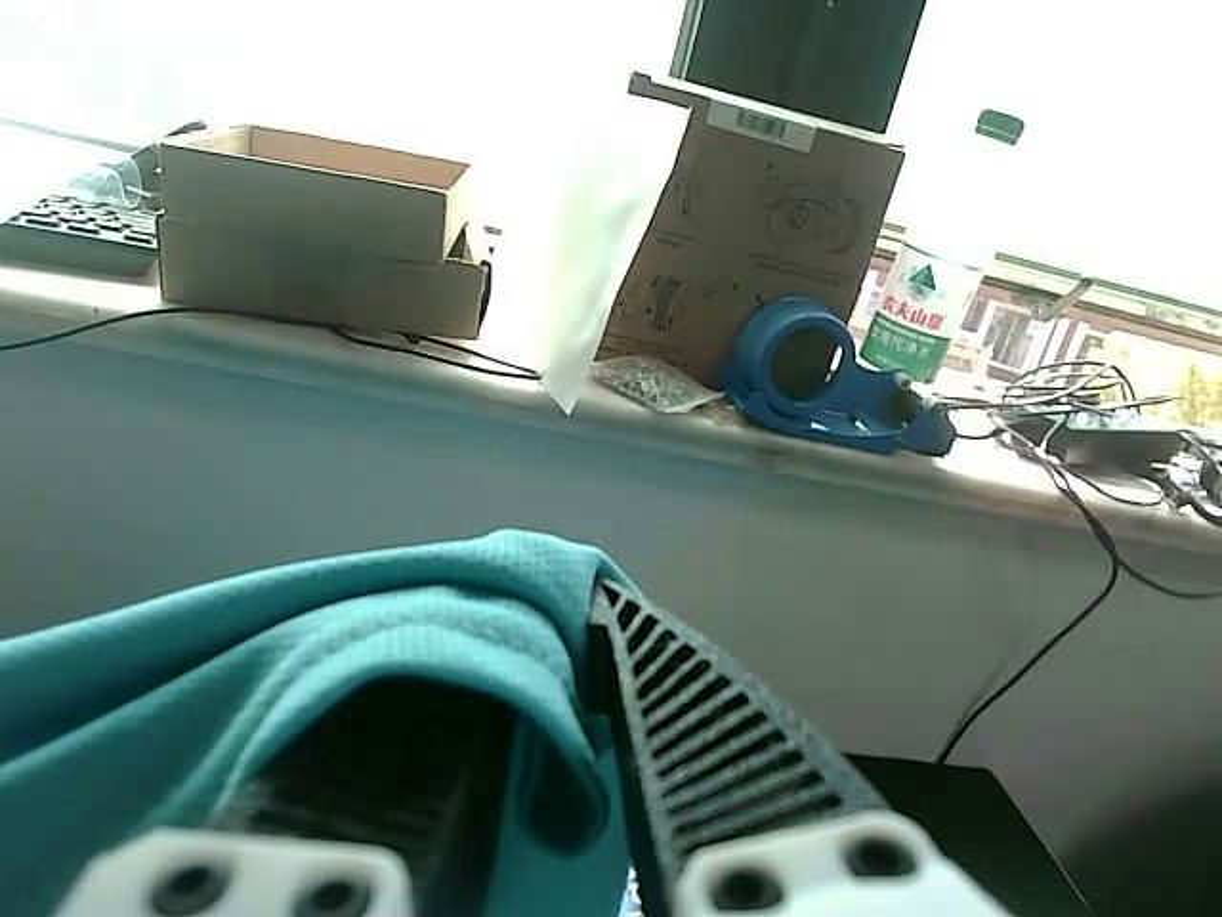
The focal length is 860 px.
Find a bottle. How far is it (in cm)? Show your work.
Pixel: (944, 258)
Edge pixels: (902, 368), (998, 113)
Size in pixels = √((998 − 902)² + (368 − 113)²) = 272 px
Physical size ≈ 18.0 cm
Depth = focal length × physical size ÷ size in pixels = 860 × 18.0 ÷ 272 = 56.9 cm
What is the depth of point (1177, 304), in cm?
98.4
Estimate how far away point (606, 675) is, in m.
0.120
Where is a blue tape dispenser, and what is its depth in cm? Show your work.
Pixel: (867, 409)
Edge pixels: (745, 328), (893, 452)
Size in pixels = √((893 − 745)² + (452 − 328)²) = 193 px
Physical size ≈ 13.1 cm
Depth = focal length × physical size ÷ size in pixels = 860 × 13.1 ÷ 193 = 58.4 cm
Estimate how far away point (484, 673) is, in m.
0.104
